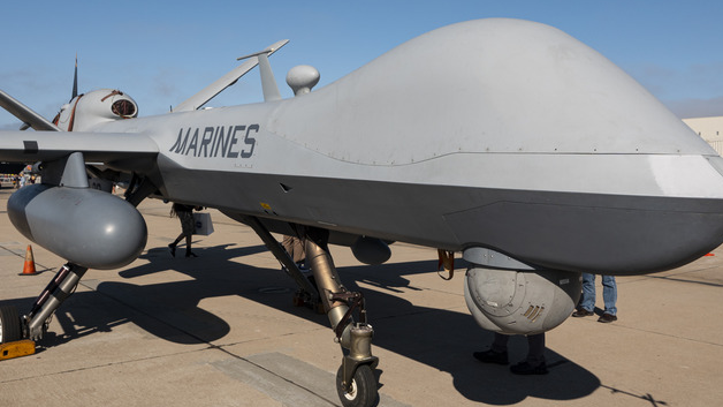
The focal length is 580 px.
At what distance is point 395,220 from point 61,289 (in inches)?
192

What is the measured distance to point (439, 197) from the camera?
4.41 meters

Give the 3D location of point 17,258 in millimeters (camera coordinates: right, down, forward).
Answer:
(-8965, 1446, 14722)

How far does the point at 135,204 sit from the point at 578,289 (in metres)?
6.38

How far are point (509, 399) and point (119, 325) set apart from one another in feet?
18.6

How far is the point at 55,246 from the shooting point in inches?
233

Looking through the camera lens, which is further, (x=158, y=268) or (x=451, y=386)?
(x=158, y=268)

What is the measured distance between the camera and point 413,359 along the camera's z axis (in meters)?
7.03

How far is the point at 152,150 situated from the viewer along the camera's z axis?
23.8 feet

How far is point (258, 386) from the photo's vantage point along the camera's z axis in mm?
5990

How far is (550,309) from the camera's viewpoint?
4.40 metres

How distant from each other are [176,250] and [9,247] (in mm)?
5361

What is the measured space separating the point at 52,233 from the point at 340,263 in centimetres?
899

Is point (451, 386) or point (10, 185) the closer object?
point (451, 386)

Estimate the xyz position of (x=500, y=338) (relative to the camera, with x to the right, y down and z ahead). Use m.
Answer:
(1.58, 1.54, 6.80)

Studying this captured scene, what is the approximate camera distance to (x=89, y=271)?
13114 mm

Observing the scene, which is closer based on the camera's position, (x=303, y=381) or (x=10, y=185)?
(x=303, y=381)

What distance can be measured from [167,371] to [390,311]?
13.1 ft

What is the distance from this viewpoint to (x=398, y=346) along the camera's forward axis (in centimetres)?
754

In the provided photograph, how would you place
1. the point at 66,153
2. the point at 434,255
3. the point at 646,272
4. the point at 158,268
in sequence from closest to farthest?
the point at 646,272, the point at 66,153, the point at 158,268, the point at 434,255

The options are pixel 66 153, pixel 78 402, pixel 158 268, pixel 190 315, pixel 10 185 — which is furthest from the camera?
pixel 10 185

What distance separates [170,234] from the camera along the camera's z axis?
68.4ft

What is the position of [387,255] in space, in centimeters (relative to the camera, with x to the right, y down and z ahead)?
(32, 65, 737)
